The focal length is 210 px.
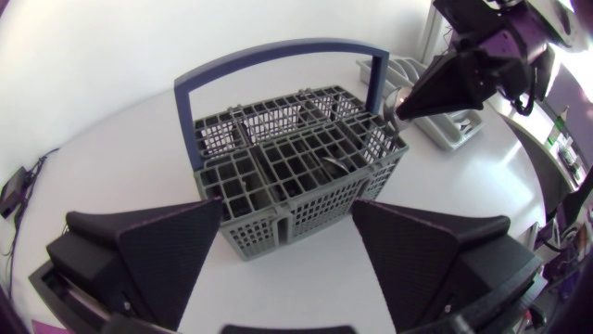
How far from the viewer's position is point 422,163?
1.143 feet

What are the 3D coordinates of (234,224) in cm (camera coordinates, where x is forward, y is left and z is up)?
(15.1, 4.1, -5.6)

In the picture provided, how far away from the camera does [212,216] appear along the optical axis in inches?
3.63

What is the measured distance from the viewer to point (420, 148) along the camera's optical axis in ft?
1.237

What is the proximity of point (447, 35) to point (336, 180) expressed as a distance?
1527 millimetres

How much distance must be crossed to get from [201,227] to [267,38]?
0.662m

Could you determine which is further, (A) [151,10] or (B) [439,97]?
(A) [151,10]

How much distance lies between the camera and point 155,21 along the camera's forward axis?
390 millimetres

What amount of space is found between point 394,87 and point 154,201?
0.555 meters

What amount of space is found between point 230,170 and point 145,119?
16.03 inches

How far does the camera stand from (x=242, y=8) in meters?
0.499

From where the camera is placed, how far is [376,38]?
2.773 ft

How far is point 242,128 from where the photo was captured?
228mm

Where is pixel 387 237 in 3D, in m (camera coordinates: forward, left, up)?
(0.074, -0.041, -0.035)

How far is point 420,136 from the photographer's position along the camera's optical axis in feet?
1.318

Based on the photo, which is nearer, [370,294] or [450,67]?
[450,67]

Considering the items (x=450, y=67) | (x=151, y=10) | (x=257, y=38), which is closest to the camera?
(x=450, y=67)
